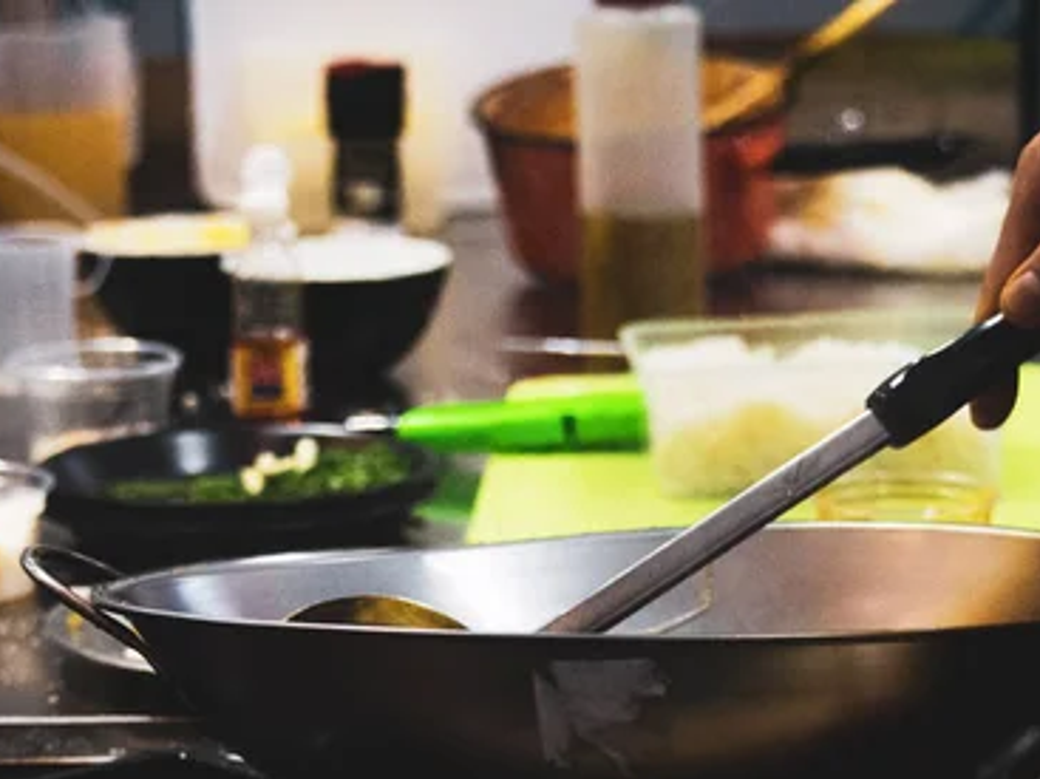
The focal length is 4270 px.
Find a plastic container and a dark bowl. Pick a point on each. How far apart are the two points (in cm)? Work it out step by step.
Plastic container: pixel (800, 403), depth: about 182.7 cm
Dark bowl: pixel (222, 519), depth: about 167.2 cm
Gap across the image: about 23.8 cm
Depth gap = 182.7 - 167.2 = 15.5 cm
Distance = sqrt(gap across the image^2 + depth gap^2) = sqrt(23.8^2 + 15.5^2) = 28.4 cm
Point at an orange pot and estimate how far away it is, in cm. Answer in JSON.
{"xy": [554, 171], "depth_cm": 235.4}
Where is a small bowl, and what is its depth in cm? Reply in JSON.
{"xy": [335, 296], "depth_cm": 207.1}
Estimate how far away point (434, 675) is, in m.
1.24
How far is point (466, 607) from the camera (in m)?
1.38
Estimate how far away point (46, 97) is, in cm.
245.6
